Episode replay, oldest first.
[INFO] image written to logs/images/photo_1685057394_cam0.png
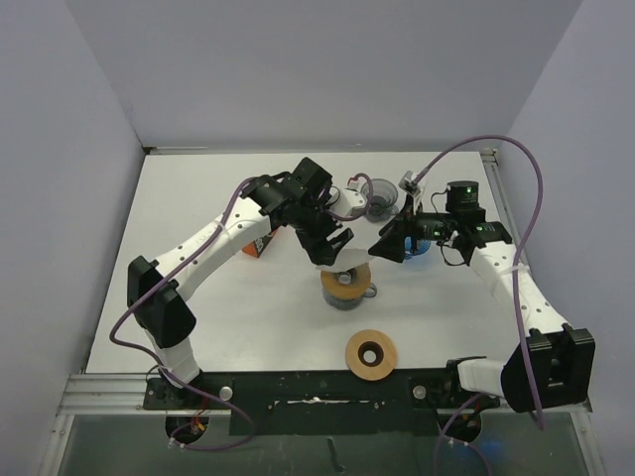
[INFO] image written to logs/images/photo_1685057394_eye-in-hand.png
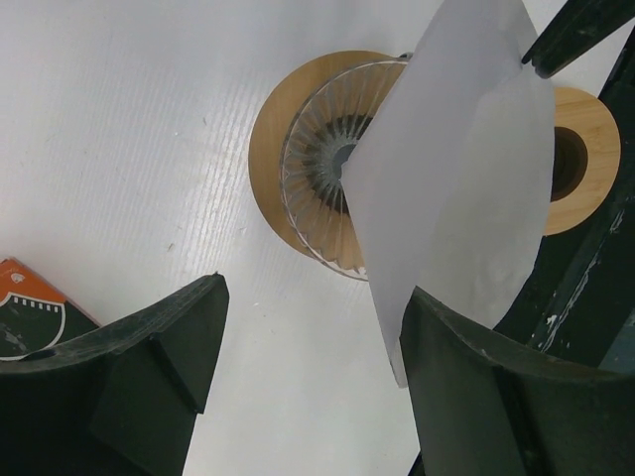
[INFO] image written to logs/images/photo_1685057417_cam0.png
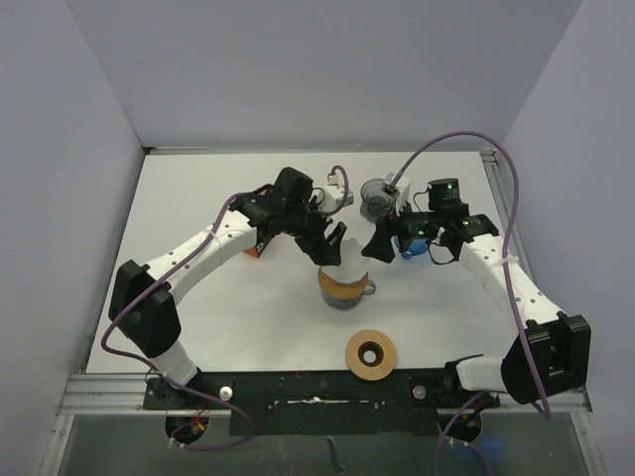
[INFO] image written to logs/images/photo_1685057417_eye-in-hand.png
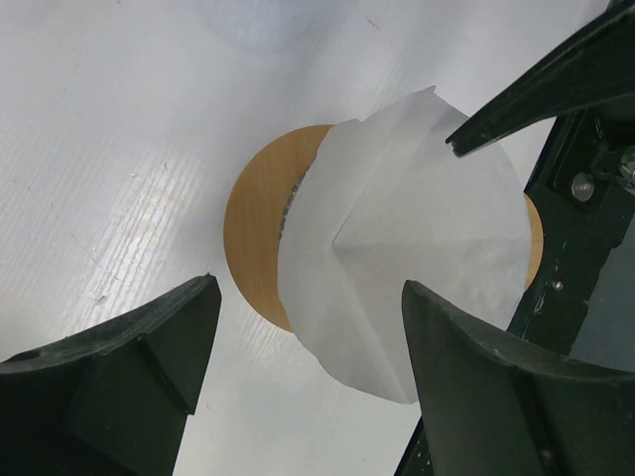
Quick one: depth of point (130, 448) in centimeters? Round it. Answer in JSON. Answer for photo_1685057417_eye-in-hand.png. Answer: {"estimate_cm": 8}
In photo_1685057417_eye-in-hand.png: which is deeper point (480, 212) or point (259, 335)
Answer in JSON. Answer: {"estimate": "point (259, 335)"}
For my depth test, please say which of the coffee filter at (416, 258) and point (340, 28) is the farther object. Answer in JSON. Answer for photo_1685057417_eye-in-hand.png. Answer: {"estimate": "point (340, 28)"}
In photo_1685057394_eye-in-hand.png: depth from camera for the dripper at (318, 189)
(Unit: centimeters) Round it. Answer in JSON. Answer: {"estimate_cm": 22}
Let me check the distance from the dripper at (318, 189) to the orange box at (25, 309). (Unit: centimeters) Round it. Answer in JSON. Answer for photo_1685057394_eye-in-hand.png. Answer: {"estimate_cm": 25}
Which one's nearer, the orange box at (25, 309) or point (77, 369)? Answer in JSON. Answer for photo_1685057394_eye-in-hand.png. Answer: {"estimate": "point (77, 369)"}
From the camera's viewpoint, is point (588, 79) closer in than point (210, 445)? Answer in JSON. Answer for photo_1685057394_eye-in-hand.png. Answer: {"estimate": true}
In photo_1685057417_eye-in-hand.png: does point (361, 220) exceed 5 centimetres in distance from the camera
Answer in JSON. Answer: {"estimate": true}
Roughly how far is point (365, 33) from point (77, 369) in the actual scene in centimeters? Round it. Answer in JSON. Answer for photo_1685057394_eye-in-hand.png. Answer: {"estimate_cm": 31}
